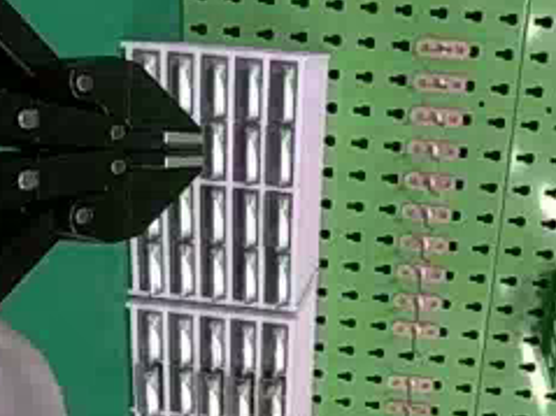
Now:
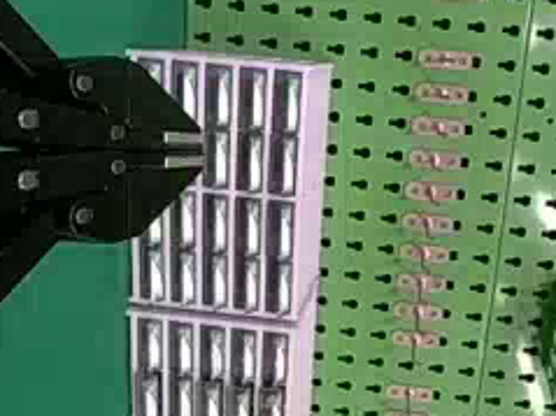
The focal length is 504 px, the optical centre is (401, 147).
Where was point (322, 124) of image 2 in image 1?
[319, 115]
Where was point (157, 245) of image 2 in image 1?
[155, 237]
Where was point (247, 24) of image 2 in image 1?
[243, 15]
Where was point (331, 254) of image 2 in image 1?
[330, 245]
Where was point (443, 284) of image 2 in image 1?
[442, 275]
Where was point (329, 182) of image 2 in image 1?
[327, 173]
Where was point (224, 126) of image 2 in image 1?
[220, 117]
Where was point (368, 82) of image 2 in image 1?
[366, 72]
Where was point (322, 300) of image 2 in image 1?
[322, 292]
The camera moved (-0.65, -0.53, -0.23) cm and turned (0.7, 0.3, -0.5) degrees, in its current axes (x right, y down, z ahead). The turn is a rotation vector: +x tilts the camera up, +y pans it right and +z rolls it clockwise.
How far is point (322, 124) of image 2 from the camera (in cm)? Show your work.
In image 1: (319, 115)
Lens distortion: small
Without the rotation = (319, 115) rotated by (-0.7, -0.3, 0.5) degrees = (317, 120)
Shift in x = 317 - 322 = -5 px, too small to triangulate
Depth by eye ~ 70.4 cm
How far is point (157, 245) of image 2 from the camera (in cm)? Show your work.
In image 1: (155, 237)
Lens distortion: small
Without the rotation = (155, 237) rotated by (-0.7, -0.3, 0.5) degrees = (150, 241)
Shift in x = 150 - 157 = -7 px, too small to triangulate
Depth by eye ~ 63.5 cm
